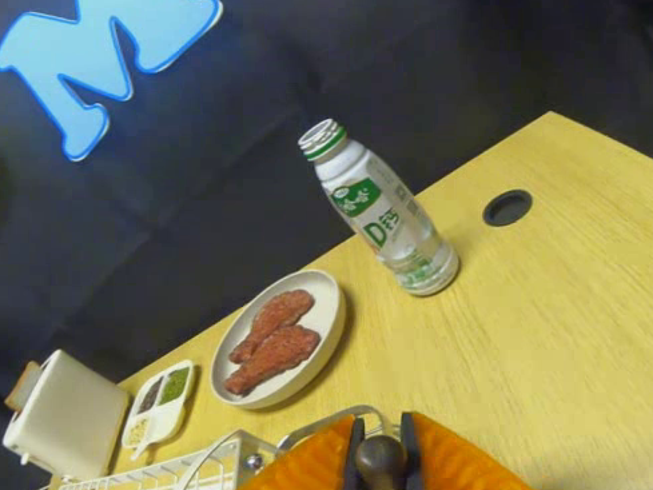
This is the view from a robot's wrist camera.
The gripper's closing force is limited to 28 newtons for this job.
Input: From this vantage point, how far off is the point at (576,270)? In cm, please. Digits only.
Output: 28.5
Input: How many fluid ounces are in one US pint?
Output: 16 fluid ounces
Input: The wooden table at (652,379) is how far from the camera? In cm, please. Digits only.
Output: 18.1
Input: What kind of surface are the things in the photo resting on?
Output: A light wooden tabletop
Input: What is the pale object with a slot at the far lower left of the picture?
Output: It looks like a white toaster with bread sticking out of the top.
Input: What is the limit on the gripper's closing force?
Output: 28 newtons
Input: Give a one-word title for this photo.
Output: Tabletop
